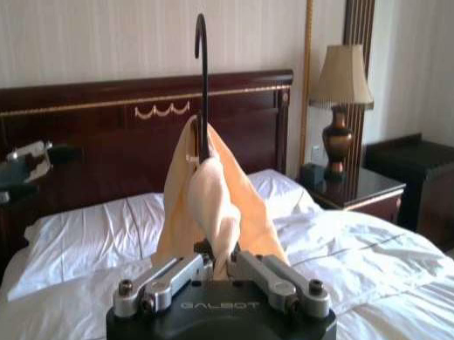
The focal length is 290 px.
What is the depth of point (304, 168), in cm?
209.8
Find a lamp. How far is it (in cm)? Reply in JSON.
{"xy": [341, 86], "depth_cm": 192.2}
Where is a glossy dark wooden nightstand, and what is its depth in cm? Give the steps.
Location: (366, 191)
Edges: (318, 183), (400, 200)
Size in the image = sqrt((400 - 318)**2 + (200 - 183)**2) = 84 px
True size ~ 56.2 cm
Distance from the camera = focal length * true size / size in the image = 290 * 56.2 / 84 = 194.0 cm
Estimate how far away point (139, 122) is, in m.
1.688
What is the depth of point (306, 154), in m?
2.315
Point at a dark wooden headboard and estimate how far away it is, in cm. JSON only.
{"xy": [100, 117], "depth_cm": 159.6}
